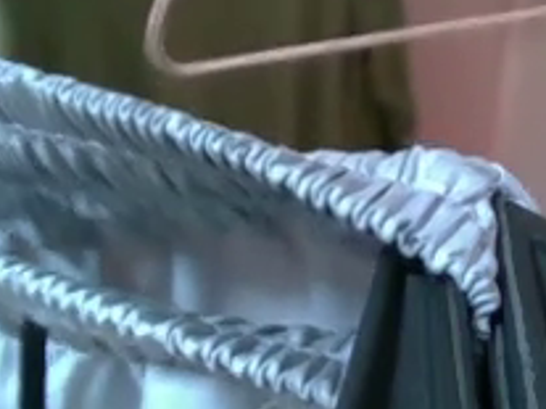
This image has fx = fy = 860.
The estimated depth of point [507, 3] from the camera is 68.7 cm.
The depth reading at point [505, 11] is 69.0 cm.
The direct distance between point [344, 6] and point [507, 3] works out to 14.1 cm.
